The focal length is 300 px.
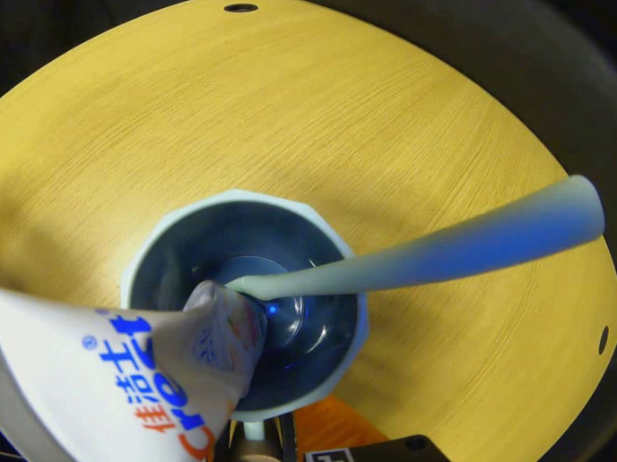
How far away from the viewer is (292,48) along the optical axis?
28.3 centimetres

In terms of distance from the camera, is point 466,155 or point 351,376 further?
point 466,155

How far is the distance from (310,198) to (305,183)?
0.015 meters

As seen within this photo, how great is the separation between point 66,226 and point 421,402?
0.372 m

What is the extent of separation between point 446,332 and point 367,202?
154mm

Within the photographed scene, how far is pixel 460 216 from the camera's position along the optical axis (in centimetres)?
26.0

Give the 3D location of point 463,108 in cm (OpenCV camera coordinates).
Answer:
(21.2, -18.3, 30.8)

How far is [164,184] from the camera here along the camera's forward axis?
0.697ft

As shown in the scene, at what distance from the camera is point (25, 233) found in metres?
0.175

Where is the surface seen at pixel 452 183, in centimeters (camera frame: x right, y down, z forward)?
(15.0, -5.7, 26.8)

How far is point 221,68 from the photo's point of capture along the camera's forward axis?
0.845 ft

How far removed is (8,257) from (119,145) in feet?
0.574

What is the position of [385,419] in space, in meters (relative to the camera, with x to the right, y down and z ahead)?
(0.079, 0.184, 0.199)

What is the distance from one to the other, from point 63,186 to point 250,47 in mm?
271

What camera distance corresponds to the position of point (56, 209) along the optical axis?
18.8 cm

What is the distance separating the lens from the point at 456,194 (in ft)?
0.873

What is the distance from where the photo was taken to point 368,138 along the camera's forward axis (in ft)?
0.854

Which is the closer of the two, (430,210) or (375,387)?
(375,387)

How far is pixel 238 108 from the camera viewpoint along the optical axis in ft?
0.803

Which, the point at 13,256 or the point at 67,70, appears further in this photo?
the point at 67,70

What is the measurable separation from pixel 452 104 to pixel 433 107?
1.69 inches
